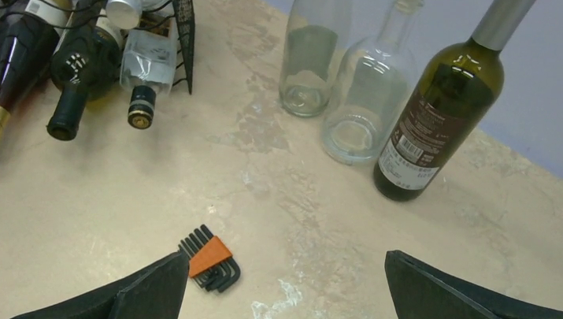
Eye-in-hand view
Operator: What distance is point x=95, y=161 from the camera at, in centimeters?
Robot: 44.6 cm
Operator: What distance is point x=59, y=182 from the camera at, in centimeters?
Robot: 42.1 cm
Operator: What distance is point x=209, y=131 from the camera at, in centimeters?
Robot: 49.7 cm
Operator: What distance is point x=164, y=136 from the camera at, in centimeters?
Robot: 48.2 cm
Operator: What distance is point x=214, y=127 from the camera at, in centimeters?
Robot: 50.2 cm
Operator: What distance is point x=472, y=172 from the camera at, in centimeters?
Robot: 50.0 cm
